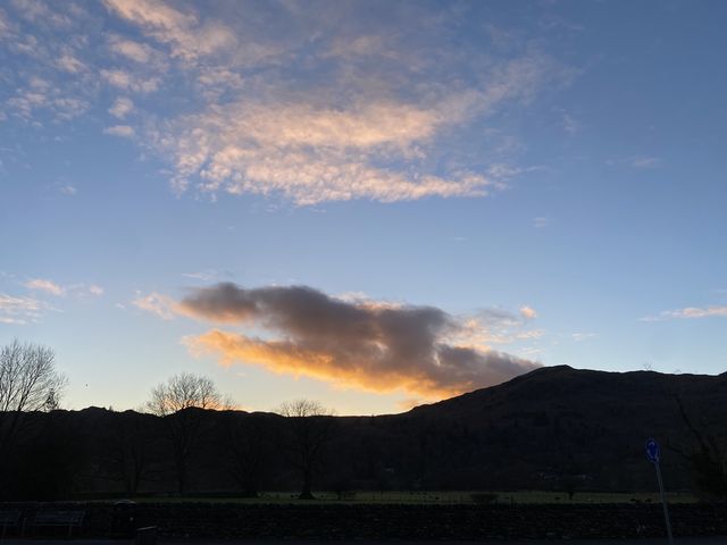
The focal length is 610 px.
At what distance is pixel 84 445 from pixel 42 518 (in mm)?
36149

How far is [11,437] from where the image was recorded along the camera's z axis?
5094 centimetres

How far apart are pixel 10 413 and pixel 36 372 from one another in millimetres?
4078

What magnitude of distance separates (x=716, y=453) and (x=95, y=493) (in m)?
62.1

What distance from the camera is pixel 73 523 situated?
2683 centimetres

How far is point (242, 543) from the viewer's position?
79.6 ft

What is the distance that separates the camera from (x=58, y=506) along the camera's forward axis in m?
27.8

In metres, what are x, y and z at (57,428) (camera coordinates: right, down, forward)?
(-25.99, 13.26, 51.50)

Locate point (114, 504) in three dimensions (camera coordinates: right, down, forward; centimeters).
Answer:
(-1126, 1049, 2739)

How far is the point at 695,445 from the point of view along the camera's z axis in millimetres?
45031

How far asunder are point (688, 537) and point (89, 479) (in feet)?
202

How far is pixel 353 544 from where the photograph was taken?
2420 cm

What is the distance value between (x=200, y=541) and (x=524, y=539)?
13.7 meters

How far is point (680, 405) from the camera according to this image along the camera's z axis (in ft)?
141

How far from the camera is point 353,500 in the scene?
6550 cm

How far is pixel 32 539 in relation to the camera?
25781 mm

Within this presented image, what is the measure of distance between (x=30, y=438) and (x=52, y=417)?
17.6ft

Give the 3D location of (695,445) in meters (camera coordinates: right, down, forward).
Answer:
(24.66, 12.86, 45.03)
